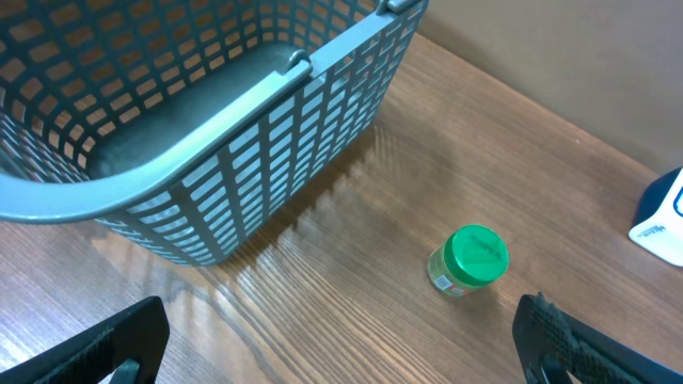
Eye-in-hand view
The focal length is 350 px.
**How far left or right should I steer the arm to line up with the jar at (471,259)? Roughly is fine. Tell me briefly.**
Maybe 0.14 m to the right.

**What distance along the pointing axis separates the jaws from the jar at (471,259)? Roughly is fine. Tell me briefly.**
The jar at (471,259) is 0.23 m ahead.

